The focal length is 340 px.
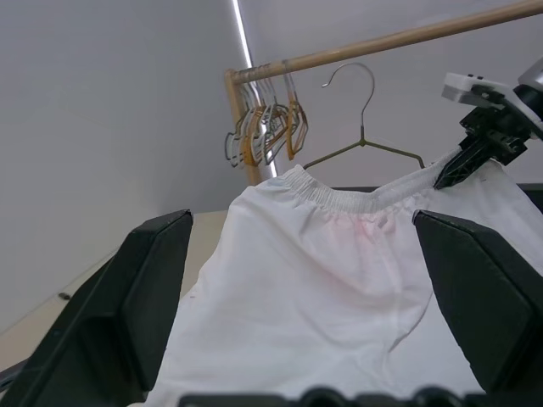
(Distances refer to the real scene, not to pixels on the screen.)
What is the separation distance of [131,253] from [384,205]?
342 mm

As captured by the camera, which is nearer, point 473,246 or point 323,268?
point 473,246

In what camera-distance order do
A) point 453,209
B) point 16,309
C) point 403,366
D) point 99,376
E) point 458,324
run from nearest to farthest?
point 99,376, point 458,324, point 403,366, point 453,209, point 16,309

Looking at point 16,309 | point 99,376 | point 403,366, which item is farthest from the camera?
point 16,309

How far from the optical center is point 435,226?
3.75 inches

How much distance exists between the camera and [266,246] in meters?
0.344

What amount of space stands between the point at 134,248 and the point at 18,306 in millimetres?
618

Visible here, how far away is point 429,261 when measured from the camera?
0.317 feet

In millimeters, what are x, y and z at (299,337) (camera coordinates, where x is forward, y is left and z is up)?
(314, -27, -125)

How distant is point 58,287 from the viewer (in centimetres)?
60.1

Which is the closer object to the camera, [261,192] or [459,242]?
[459,242]

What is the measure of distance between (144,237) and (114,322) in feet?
0.067

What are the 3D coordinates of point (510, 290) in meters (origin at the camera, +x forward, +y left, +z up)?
(0.065, -0.048, -0.017)

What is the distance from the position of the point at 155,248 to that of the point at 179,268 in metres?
0.018

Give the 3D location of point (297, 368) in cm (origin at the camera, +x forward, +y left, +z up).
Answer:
(29.3, -2.3, -14.5)

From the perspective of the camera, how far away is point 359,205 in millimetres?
369

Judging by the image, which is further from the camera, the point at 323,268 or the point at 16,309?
the point at 16,309

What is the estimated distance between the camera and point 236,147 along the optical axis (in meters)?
0.699

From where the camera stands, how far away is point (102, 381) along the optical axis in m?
0.062

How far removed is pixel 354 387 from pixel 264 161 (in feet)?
1.572

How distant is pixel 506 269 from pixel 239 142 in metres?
0.652

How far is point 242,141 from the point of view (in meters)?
0.690

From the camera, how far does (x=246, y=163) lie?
673 mm
